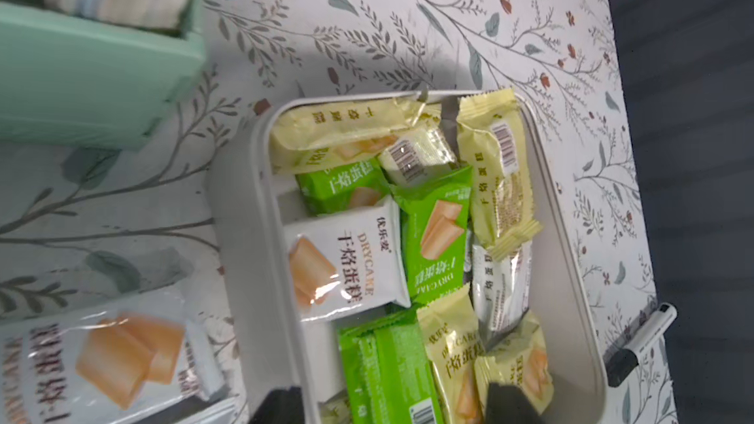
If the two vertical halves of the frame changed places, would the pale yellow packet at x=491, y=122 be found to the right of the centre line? no
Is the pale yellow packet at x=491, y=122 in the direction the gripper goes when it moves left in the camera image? no
